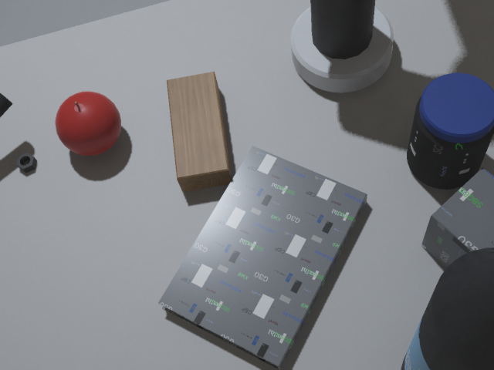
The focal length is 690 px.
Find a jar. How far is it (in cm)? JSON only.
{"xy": [451, 130], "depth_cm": 63.8}
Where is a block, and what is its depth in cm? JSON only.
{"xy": [198, 132], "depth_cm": 76.0}
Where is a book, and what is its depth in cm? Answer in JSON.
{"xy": [264, 255], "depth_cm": 70.4}
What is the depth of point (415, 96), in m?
0.790
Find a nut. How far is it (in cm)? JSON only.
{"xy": [23, 159], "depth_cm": 80.5}
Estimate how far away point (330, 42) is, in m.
0.760
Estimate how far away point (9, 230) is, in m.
0.771
